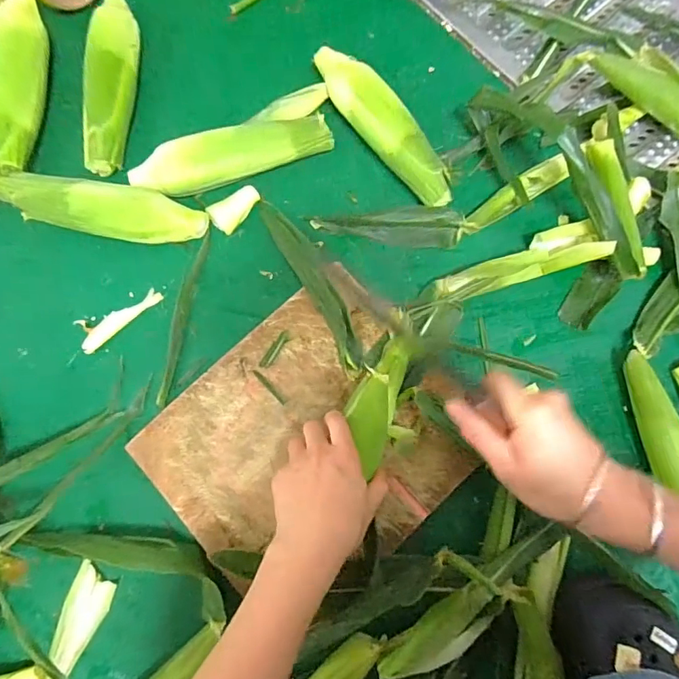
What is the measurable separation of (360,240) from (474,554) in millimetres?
347

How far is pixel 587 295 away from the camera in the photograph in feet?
1.705

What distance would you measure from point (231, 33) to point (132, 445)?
517mm

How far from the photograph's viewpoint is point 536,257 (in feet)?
1.676

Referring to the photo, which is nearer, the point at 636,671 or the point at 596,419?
the point at 636,671

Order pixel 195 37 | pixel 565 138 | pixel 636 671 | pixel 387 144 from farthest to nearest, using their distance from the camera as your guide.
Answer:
pixel 195 37 > pixel 387 144 > pixel 565 138 > pixel 636 671

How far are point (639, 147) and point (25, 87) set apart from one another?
71.6 cm

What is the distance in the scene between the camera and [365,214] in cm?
52.9

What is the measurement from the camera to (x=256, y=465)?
1.576 feet

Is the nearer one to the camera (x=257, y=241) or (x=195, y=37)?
(x=257, y=241)

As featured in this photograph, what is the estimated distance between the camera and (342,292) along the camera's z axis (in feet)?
1.668

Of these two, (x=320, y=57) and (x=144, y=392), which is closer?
(x=144, y=392)

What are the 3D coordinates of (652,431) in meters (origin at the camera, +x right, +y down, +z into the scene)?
(0.310, 0.091, 0.468)

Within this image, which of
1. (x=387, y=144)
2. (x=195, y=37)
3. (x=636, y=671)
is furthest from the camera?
(x=195, y=37)

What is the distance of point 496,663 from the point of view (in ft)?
1.450

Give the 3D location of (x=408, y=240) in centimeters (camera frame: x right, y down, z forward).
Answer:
(7.6, -11.0, 52.5)

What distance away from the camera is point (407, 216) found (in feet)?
1.711

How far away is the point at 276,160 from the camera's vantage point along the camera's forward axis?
538 millimetres

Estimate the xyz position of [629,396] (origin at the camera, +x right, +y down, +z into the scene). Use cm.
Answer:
(30.3, 6.0, 49.4)

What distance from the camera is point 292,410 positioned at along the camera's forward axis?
48.5 cm

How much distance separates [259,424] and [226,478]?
6.2 cm

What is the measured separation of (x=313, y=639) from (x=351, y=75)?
559mm

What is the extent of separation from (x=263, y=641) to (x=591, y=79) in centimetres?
67.5
